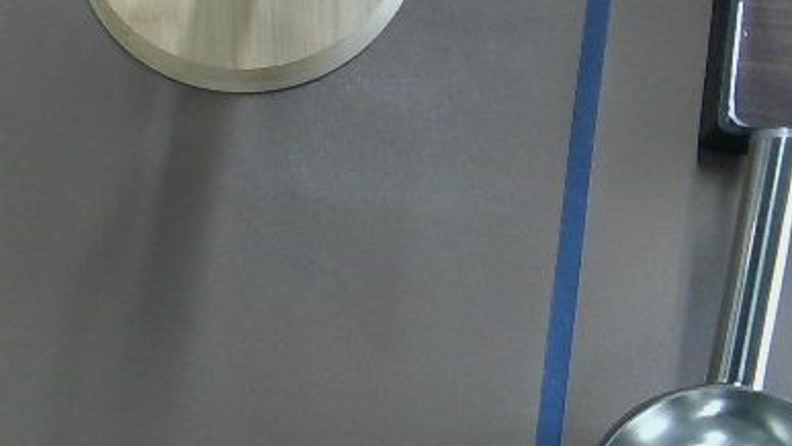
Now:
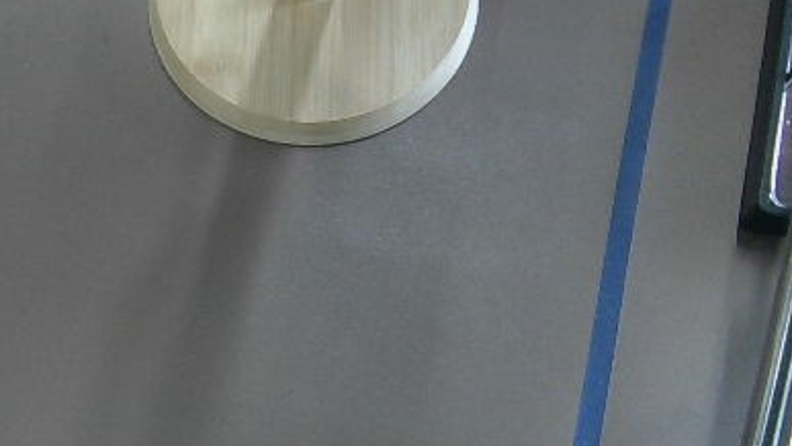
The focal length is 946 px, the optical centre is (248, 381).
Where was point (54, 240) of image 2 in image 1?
[0, 212]
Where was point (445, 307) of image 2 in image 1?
[405, 253]
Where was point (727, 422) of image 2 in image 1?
[693, 351]
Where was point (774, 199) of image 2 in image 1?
[733, 117]
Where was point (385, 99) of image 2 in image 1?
[331, 37]
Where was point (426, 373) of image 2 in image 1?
[391, 322]
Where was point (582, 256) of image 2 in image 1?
[541, 189]
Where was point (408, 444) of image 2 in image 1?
[377, 396]
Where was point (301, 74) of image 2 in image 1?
[242, 17]
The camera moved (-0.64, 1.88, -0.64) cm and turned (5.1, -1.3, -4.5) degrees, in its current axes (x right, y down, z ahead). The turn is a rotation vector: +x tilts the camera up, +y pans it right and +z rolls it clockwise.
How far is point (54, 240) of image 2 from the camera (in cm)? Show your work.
Match in image 1: (0, 212)
Lens distortion: small
Without the rotation = (0, 212) rotated by (-5.1, 1.3, 4.5) degrees = (36, 281)
Parallax in y = 281 - 240 = 41 px
Pixels from centre = 281 - 381 = -100 px
Depth = (focal length · move down - pixels from centre · move ahead) / parallax = (946 · 1.88 - (-100) · (-0.64)) / 41 = (1778.48 - 64) / 41 = 1714.48 / 41 = 41.8 cm
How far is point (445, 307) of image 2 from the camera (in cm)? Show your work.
Match in image 1: (405, 253)
Lens distortion: small
Without the rotation = (405, 253) rotated by (-5.1, 1.3, 4.5) degrees = (432, 351)
Parallax in y = 351 - 307 = 44 px
Pixels from centre = 351 - 381 = -30 px
Depth = (focal length · move down - pixels from centre · move ahead) / parallax = (946 · 1.88 - (-30) · (-0.64)) / 44 = (1778.48 - 19.2) / 44 = 1759.28 / 44 = 40.0 cm
